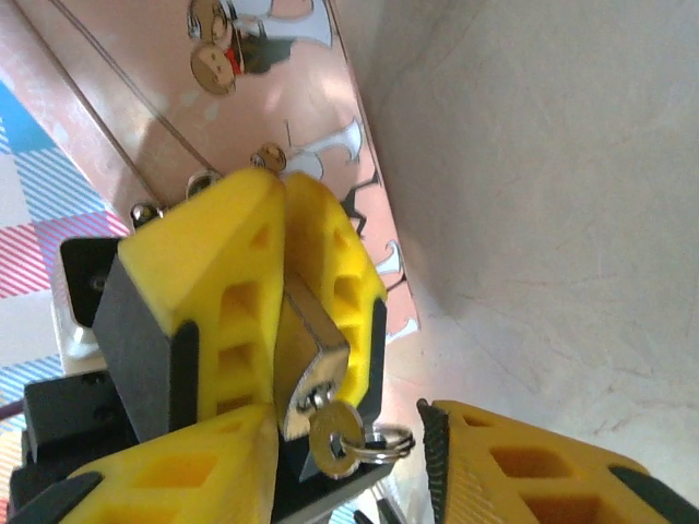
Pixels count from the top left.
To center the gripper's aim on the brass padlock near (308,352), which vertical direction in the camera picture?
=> The gripper should go up.
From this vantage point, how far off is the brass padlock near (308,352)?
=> Maybe 9 cm.
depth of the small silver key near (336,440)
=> Maybe 10 cm.
